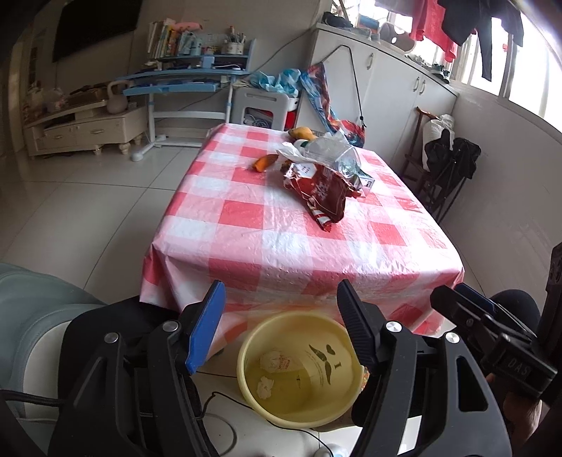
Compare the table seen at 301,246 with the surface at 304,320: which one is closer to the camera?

The table seen at 301,246

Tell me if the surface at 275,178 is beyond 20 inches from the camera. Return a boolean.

False

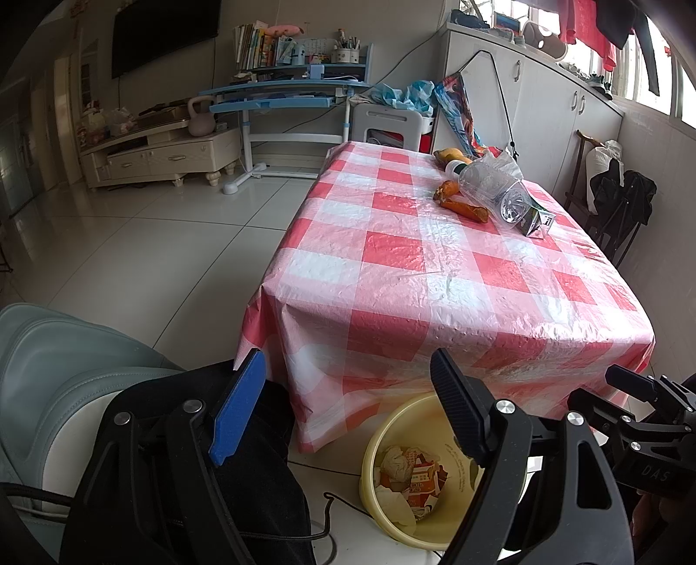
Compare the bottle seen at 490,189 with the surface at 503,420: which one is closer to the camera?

The surface at 503,420

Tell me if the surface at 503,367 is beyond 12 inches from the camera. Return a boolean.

False

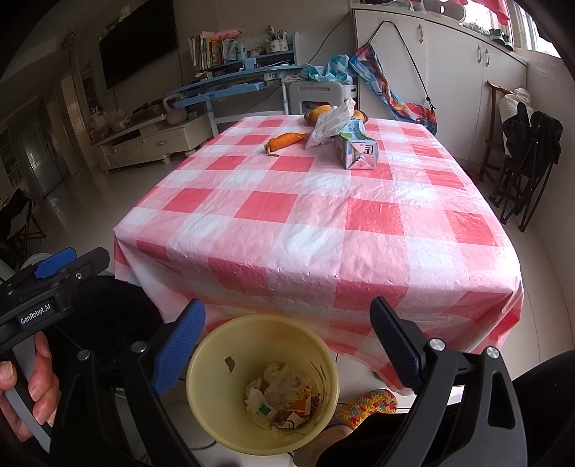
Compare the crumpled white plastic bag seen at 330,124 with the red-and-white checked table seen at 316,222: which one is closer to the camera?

The red-and-white checked table

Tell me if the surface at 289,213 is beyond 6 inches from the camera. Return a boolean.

True

